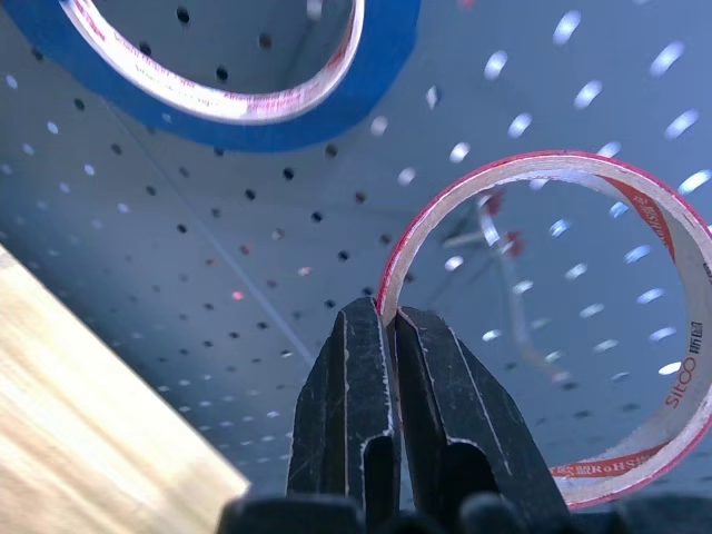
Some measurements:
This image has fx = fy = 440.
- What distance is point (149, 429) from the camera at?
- 29.0 centimeters
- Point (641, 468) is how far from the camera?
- 9.3 centimeters
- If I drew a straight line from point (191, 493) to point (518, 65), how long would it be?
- 31.9 centimeters
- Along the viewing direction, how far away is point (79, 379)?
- 26.4 centimeters
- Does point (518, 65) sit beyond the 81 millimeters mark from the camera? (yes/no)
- yes
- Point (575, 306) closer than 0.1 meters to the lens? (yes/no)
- no
